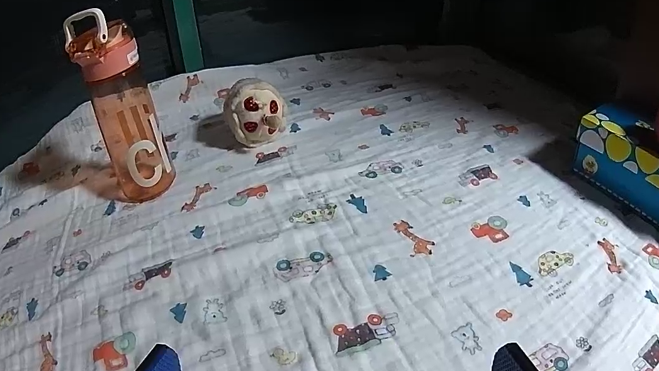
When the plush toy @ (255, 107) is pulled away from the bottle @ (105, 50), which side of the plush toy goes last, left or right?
Left.
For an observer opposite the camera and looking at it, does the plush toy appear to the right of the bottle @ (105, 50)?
No.
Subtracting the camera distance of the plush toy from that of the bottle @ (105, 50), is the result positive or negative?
Negative.
